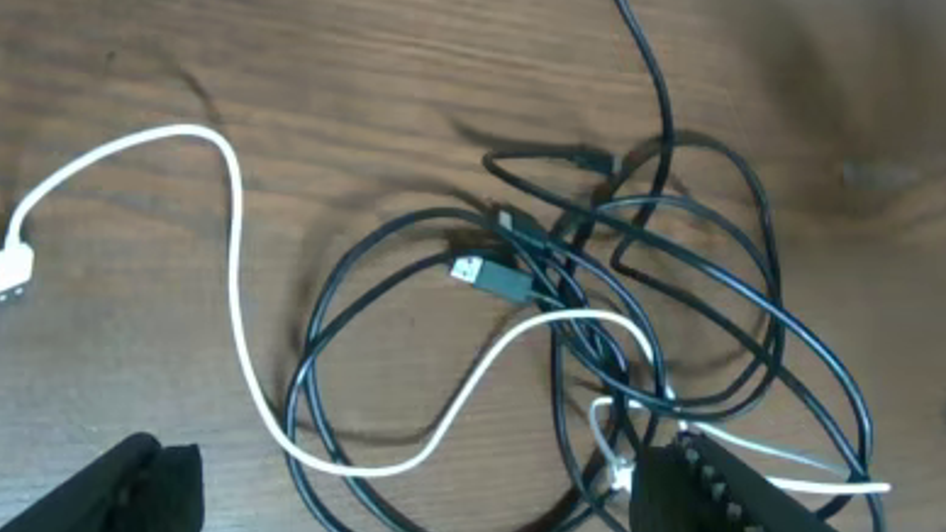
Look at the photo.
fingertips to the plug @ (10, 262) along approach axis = 165 millimetres
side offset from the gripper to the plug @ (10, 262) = left 142 millimetres
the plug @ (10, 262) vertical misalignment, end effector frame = down 67 millimetres
